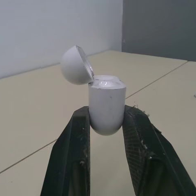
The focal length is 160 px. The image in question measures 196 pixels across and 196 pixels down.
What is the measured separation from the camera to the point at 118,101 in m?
0.081

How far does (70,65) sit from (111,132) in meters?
0.041

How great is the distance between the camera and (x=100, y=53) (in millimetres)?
823

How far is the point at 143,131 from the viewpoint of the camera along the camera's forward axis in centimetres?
6.8

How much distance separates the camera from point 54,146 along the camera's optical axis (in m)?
0.066

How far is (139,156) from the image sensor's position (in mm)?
65

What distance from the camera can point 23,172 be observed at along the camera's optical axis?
0.198 meters

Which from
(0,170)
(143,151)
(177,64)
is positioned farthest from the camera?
(177,64)

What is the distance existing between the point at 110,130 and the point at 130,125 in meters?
0.014

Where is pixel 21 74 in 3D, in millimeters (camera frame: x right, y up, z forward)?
(-276, 84, 566)

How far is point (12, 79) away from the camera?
1.705 feet

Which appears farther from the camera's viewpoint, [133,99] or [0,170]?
[133,99]

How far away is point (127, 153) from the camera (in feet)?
0.263

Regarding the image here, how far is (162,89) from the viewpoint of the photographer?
0.396m

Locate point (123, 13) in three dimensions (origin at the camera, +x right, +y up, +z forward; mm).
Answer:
(134, 453, 858)

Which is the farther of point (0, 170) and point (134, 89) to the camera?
point (134, 89)

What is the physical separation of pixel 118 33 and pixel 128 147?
905mm

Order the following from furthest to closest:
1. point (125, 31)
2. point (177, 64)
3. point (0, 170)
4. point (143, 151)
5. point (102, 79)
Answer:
point (125, 31)
point (177, 64)
point (0, 170)
point (102, 79)
point (143, 151)

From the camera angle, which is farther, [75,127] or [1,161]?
[1,161]

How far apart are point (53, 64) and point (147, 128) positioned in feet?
2.132

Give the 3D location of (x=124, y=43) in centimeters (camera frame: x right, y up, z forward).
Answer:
(14.8, 30.4, 90.7)

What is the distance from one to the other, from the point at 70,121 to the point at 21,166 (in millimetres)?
173
